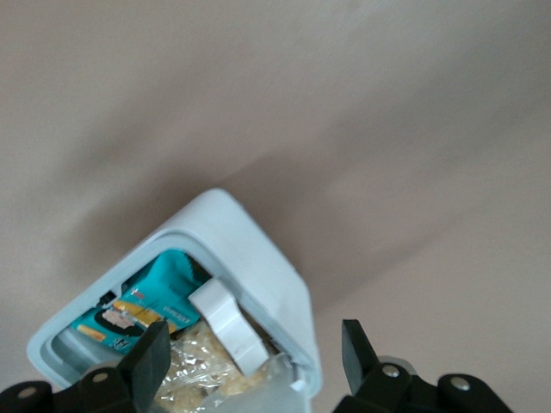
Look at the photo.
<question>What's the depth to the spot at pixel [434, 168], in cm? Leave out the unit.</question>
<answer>27.5</answer>
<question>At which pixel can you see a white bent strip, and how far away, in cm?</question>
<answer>[225, 331], 18.1 cm</answer>
